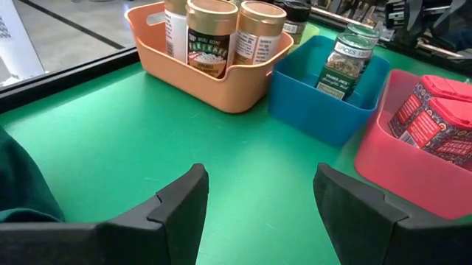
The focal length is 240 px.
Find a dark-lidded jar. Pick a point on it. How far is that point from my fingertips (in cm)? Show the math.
Where the fingertips would meet: at (260, 176), depth ~ 11.0 cm
Dark-lidded jar: at (351, 51), depth ~ 27.2 cm
Ahead = object depth - fingertip depth = 27.2 - 11.0 = 16.2 cm
Right of the fingertips ~ 12.0 cm
Down from the fingertips ~ -11.5 cm
Distance = sqrt(ahead**2 + right**2 + down**2) = sqrt(16.2**2 + 12.0**2 + (-11.5)**2) = 23.2 cm
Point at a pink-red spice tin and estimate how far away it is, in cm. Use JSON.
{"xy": [436, 87], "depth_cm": 28.6}
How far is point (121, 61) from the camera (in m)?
0.35
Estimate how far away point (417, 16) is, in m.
0.42
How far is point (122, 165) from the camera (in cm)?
23.4
